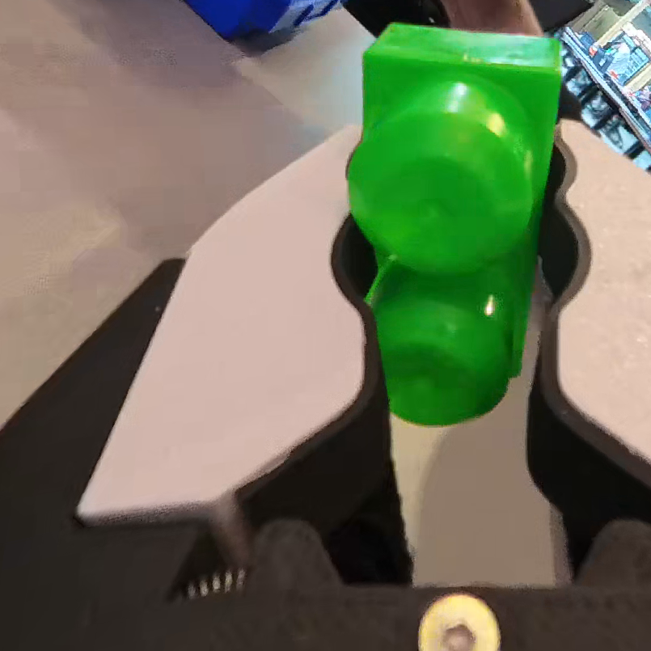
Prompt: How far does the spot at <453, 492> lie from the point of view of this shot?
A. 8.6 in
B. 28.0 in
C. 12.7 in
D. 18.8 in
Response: C. 12.7 in

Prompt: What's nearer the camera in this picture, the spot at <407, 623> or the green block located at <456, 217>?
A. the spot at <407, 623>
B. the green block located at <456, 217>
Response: A. the spot at <407, 623>

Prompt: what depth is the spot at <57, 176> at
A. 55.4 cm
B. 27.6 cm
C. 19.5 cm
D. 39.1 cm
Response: B. 27.6 cm

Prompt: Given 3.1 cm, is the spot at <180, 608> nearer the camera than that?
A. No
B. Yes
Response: A. No

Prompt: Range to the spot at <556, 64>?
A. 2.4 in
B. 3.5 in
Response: B. 3.5 in

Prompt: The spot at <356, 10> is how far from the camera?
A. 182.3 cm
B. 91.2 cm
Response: A. 182.3 cm

